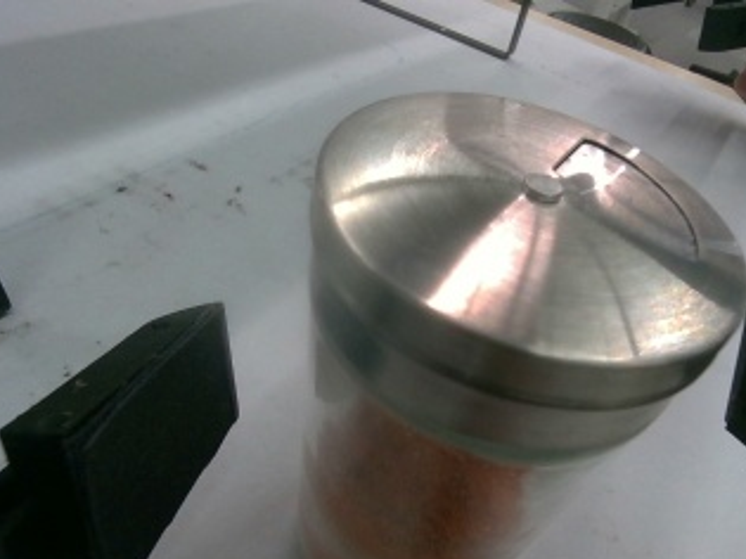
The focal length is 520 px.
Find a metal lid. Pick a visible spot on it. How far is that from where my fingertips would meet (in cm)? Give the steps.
Where the fingertips would meet: at (470, 319), depth ≈ 11.4 cm
Metal lid: at (524, 256), depth ≈ 4.8 cm
Ahead = object depth − fingertip depth = 4.8 − 11.4 = -6.6 cm
Right of the fingertips ≈ 0.0 cm
Down from the fingertips ≈ -1.0 cm
Distance = √(ahead² + right² + down²) = √((-6.6)² + 0.0² + (-1.0)²) = 6.7 cm
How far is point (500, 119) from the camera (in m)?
0.07
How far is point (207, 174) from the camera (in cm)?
21.2
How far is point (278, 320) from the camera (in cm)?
16.6
